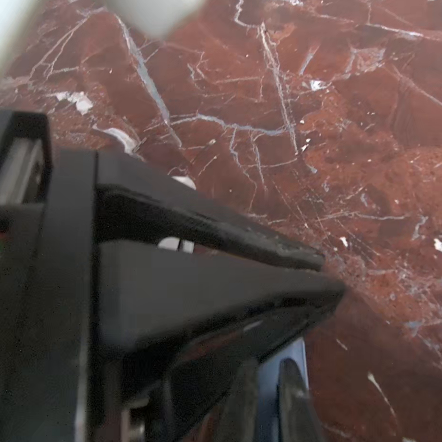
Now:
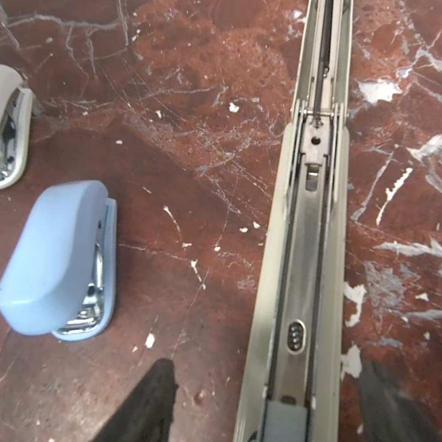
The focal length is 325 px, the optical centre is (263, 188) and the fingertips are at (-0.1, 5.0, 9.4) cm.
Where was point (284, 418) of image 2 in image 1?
out of view
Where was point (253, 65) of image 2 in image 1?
out of view
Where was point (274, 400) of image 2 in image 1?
out of view
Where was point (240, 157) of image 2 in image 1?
out of view
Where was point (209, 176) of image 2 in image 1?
[424, 338]
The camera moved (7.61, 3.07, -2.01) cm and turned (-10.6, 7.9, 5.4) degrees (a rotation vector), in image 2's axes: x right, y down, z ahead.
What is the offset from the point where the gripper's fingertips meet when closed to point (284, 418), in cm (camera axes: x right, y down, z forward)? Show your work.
In image 1: out of view, so can't triangulate
Depth ≈ 9.4 cm
Right of the camera ≈ 0.6 cm
Down from the camera ≈ 6.3 cm
From the fingertips = (right, down, depth) - fingertips = (0.6, 6.3, 9.4) - (-0.1, 5.0, 9.4) = (0.7, 1.3, 0.0) cm
Would the fingertips close on that exact spot? maybe
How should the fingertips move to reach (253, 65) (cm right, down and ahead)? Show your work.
In image 1: out of view, so can't triangulate
Depth ≈ 18.8 cm
Right of the camera ≈ -0.5 cm
Down from the camera ≈ -6.7 cm
From the fingertips = (right, down, depth) - fingertips = (-0.5, -6.7, 18.8) - (-0.1, 5.0, 9.4) = (-0.4, -11.7, 9.4) cm
Would the fingertips close on that exact spot? no
